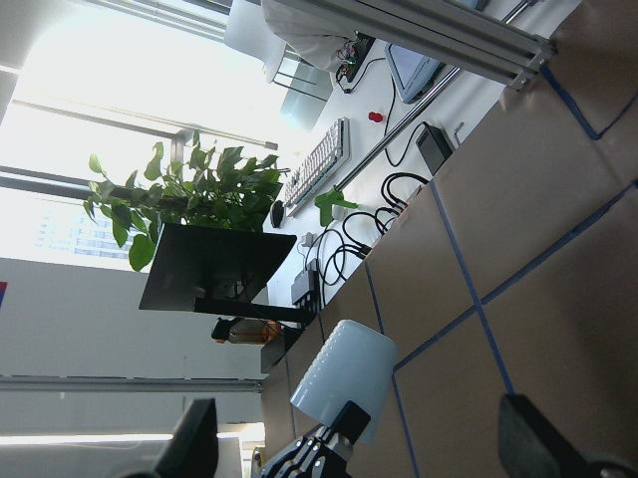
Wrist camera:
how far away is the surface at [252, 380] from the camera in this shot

56.1 in

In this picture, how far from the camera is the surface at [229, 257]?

45.4 in

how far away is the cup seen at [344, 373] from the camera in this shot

16.9 in

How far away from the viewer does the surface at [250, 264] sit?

47.2 in

